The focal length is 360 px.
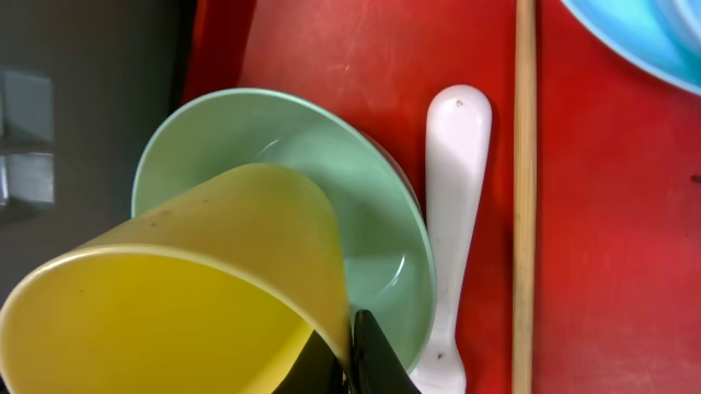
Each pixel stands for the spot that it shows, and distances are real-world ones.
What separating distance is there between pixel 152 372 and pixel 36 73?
0.113 metres

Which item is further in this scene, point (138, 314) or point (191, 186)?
point (191, 186)

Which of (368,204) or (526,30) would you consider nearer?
(526,30)

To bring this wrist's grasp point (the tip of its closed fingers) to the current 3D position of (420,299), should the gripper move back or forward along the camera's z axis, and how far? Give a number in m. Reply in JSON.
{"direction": "forward", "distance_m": 0.031}

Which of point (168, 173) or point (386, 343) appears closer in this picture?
point (386, 343)

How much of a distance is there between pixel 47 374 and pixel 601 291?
0.170 metres

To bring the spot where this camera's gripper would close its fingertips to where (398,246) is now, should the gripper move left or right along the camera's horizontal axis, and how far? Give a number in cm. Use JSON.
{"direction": "right", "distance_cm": 2.1}

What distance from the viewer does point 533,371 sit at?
147mm

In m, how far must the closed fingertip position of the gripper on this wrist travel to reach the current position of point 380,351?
0.027

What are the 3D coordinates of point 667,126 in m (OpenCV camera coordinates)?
(0.100, -0.022, 0.110)

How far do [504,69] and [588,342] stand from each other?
108 mm

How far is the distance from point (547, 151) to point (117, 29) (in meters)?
0.172

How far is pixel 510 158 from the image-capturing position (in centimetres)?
12.9

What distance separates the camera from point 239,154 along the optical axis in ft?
0.460

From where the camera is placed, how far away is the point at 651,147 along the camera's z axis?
11.3cm

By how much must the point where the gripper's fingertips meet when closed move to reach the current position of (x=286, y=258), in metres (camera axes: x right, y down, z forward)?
(-0.013, -0.021, -0.016)

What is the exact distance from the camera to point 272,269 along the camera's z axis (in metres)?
0.073

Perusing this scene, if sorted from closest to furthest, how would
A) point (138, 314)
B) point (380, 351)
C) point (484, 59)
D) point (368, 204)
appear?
point (380, 351), point (138, 314), point (484, 59), point (368, 204)

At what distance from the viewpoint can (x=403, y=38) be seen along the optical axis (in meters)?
0.131

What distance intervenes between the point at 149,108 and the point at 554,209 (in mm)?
182

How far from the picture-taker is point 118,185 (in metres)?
0.176

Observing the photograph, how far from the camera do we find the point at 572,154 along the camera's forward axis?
0.399ft

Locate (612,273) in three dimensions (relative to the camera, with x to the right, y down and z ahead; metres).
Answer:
(0.096, 0.028, 0.127)

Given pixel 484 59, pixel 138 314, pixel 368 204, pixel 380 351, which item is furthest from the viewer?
pixel 368 204

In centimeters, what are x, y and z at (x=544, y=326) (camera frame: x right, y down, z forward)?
(7.9, 5.2, 14.1)

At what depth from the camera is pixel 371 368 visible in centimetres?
6.3

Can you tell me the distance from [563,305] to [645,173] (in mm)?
56
